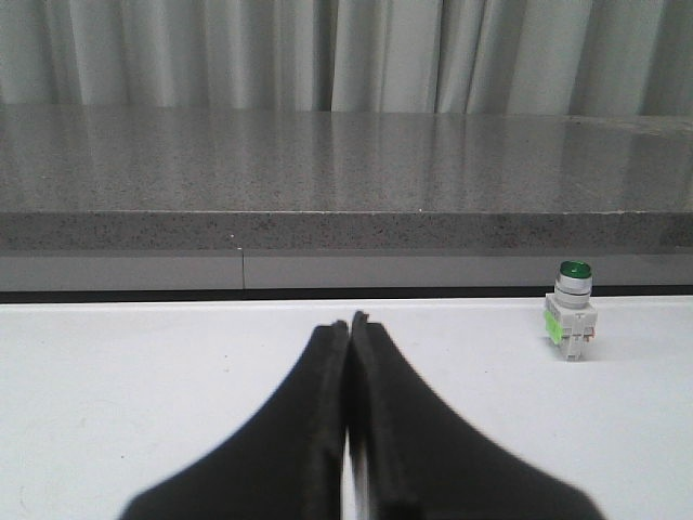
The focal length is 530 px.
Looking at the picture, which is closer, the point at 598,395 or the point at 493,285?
the point at 598,395

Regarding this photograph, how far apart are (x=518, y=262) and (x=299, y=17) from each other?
2.377 feet

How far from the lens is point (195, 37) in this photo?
108.2 centimetres

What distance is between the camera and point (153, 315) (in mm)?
503

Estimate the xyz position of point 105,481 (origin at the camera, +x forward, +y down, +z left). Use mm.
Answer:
(324, 148, 146)

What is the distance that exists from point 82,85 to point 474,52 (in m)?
0.789

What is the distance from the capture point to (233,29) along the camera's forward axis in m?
1.038

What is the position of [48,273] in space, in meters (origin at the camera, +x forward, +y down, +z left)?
(0.512, 0.036, 0.286)

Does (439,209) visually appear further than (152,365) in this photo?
Yes

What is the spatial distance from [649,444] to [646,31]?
3.378ft

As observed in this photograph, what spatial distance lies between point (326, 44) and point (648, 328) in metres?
0.814

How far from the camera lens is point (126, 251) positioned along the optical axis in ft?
1.695

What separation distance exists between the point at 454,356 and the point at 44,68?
40.43 inches

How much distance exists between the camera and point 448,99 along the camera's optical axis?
1114mm

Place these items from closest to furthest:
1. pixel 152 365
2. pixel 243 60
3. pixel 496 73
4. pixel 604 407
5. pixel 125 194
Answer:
pixel 604 407 → pixel 152 365 → pixel 125 194 → pixel 243 60 → pixel 496 73

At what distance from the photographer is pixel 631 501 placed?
12.63 inches

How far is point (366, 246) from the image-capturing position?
1.696ft

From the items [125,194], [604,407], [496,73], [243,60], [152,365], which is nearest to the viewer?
[604,407]

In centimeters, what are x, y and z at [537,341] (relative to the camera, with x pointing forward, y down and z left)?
(48.0, 9.5, -17.1)

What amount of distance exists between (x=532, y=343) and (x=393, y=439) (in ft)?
1.448

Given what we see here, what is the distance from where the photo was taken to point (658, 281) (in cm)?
56.6

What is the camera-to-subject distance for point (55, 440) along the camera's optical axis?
1.163 ft
